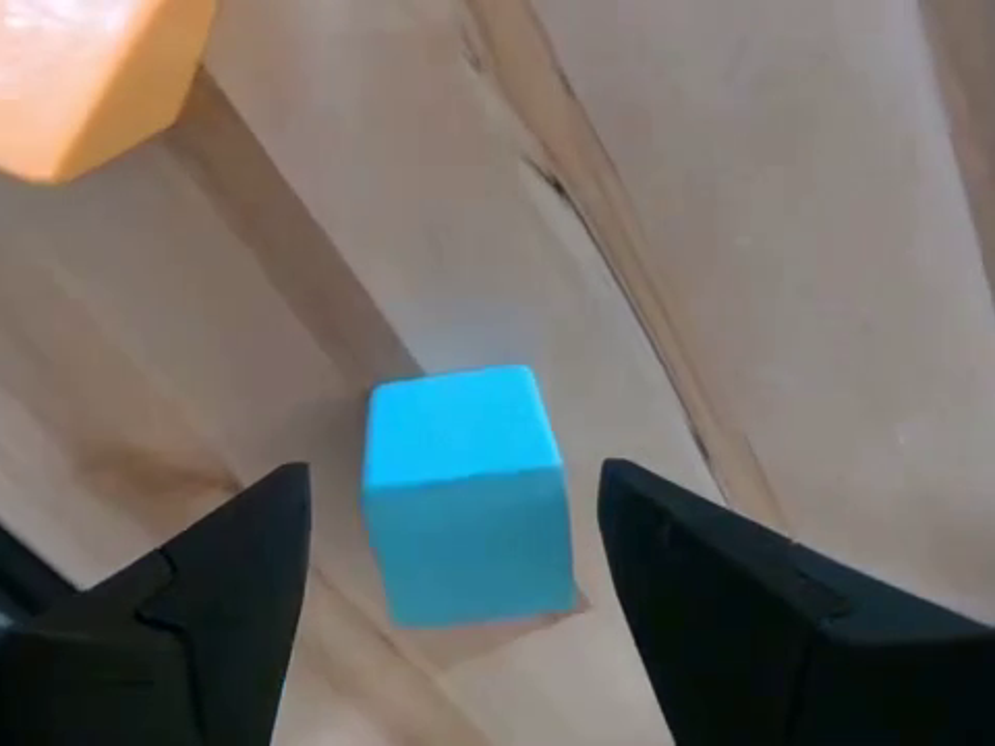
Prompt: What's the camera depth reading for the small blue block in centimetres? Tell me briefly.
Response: The distance between the lens and the small blue block is 9.6 centimeters.

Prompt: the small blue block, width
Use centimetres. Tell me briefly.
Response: To fit around the small blue block, the fingers should spread 2.9 centimeters.

